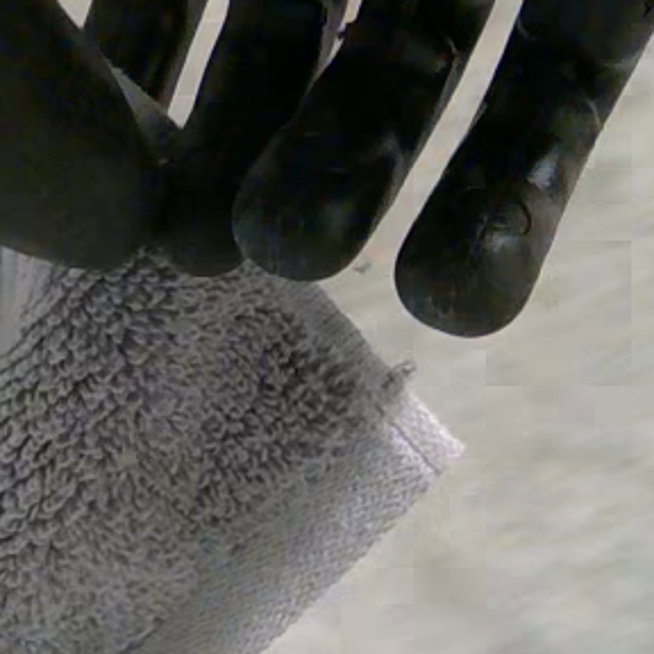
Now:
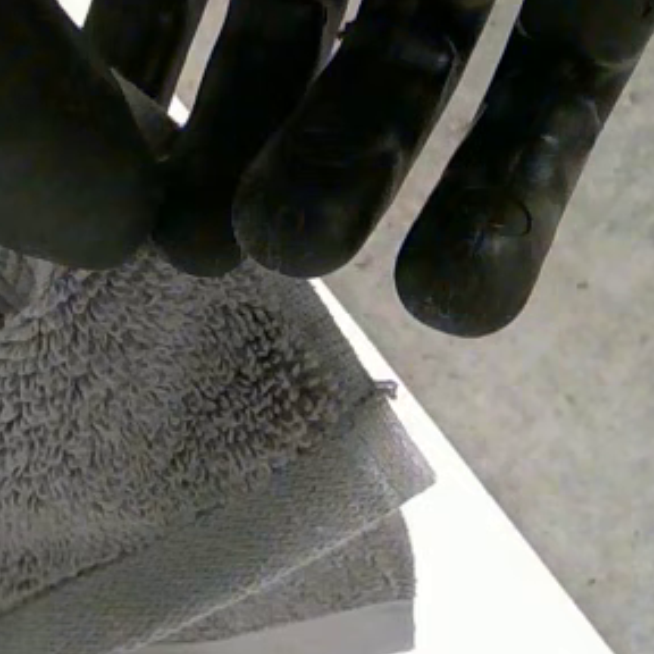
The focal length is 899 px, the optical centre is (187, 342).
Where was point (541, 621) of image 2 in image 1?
out of view
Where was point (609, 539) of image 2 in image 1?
out of view
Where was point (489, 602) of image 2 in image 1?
out of view
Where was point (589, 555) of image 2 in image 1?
out of view
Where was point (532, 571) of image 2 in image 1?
out of view
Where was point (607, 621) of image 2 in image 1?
out of view
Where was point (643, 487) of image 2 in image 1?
out of view
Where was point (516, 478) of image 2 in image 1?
out of view
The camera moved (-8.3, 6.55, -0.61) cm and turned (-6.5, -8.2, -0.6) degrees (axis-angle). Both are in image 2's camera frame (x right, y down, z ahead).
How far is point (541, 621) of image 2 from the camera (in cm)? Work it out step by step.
In image 1: out of view, so can't triangulate
Depth by eye ~ 55.7 cm
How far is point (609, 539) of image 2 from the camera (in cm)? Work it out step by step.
In image 1: out of view, so can't triangulate
Depth by eye ~ 60.0 cm
